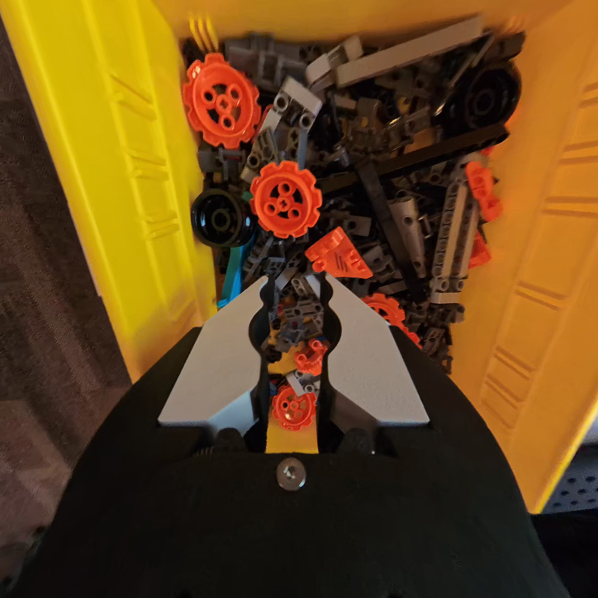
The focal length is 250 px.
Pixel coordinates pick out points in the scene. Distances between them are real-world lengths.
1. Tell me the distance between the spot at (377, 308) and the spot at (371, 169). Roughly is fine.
9 centimeters.
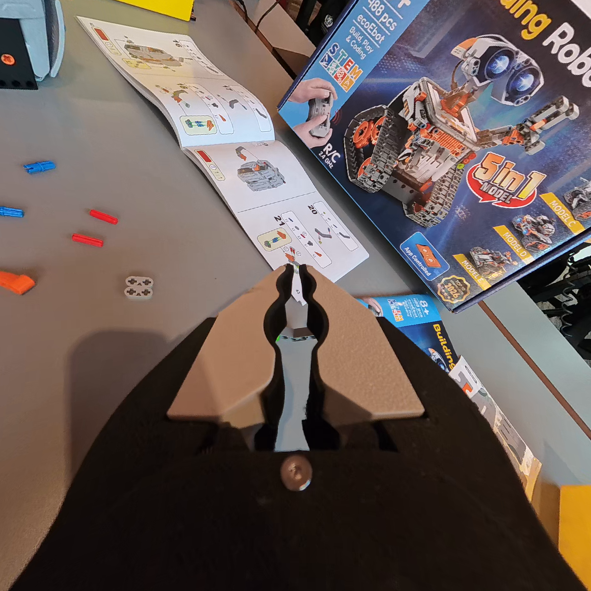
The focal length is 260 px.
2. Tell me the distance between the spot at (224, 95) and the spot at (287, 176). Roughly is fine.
11 centimeters.
